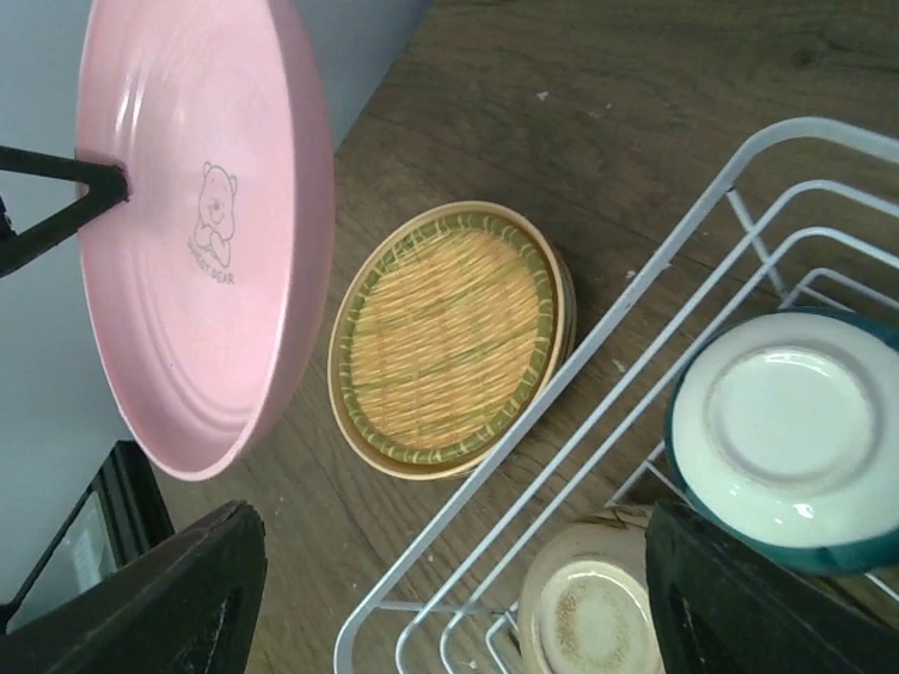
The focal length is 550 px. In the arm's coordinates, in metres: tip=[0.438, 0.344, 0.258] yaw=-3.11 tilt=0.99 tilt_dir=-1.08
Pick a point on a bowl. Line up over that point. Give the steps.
Bowl: pixel (781, 421)
Where the gripper would land: (716, 560)
Offset right in the image ≈ 0.045 m
Offset up in the image ≈ 0.047 m
Image right, in the arm's axes = (cos(yaw), sin(yaw)) = (cos(-3.11), sin(-3.11)) = (-1.000, -0.032)
Image up, in the arm's axes = (-sin(yaw), cos(yaw)) = (0.032, -1.000)
Move = offset right × image right + offset up × image up = 0.045 × (-1.000, -0.032) + 0.047 × (0.032, -1.000) = (-0.043, -0.048) m
Target = tip + move = (0.438, 0.344) + (-0.043, -0.048) = (0.395, 0.296) m
Length of the move = √((-0.043)² + (-0.048)²) = 0.064 m
Lined up already (within 0.02 m)? 0.064 ≥ 0.02, so no
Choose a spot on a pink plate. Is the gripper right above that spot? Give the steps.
Pink plate: pixel (201, 97)
Where the gripper would land: (716, 560)
Offset right in the image ≈ -0.114 m
Offset up in the image ≈ 0.164 m
Image right, in the arm's axes = (cos(yaw), sin(yaw)) = (cos(-3.11), sin(-3.11)) = (-1.000, -0.032)
Image up, in the arm's axes = (-sin(yaw), cos(yaw)) = (0.032, -1.000)
Move = offset right × image right + offset up × image up = -0.114 × (-1.000, -0.032) + 0.164 × (0.032, -1.000) = (0.119, -0.160) m
Target = tip + move = (0.438, 0.344) + (0.119, -0.160) = (0.557, 0.184) m
Length of the move = √(0.119² + (-0.160)²) = 0.199 m
Lined up (within 0.02 m)? 0.199 ≥ 0.02, so no
